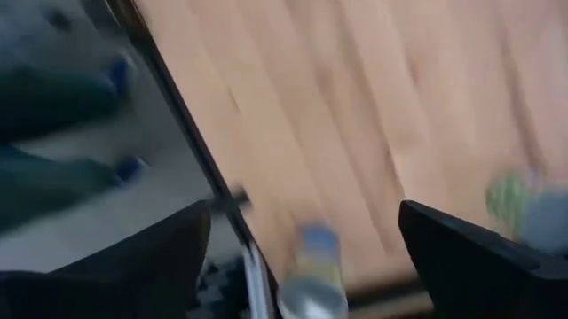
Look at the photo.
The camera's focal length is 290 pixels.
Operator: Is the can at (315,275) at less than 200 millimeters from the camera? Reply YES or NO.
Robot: NO
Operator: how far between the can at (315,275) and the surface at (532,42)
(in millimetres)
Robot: 303 millimeters
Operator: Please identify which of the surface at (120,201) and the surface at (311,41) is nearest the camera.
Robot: The surface at (311,41)
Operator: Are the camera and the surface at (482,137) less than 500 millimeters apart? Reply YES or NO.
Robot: YES
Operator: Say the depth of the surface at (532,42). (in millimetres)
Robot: 273 millimeters
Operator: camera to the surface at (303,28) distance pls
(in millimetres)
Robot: 293 millimeters
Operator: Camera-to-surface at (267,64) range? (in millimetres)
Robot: 308 millimeters
